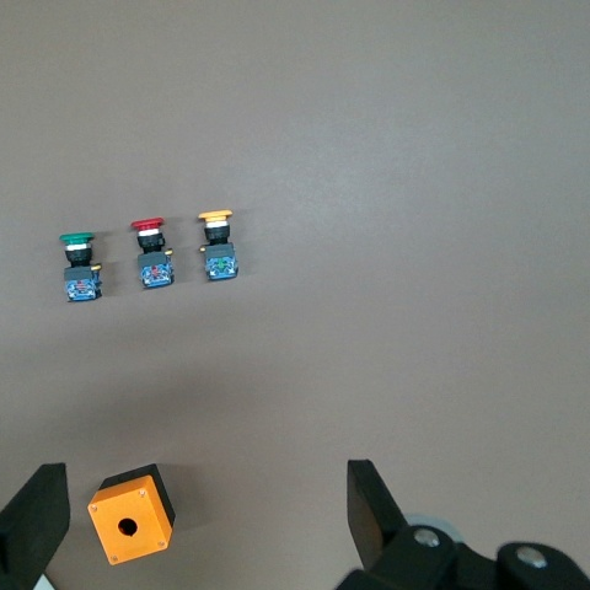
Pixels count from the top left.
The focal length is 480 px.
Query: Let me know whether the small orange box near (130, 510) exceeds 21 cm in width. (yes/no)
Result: No
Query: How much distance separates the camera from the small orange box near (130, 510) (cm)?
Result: 53.7 cm
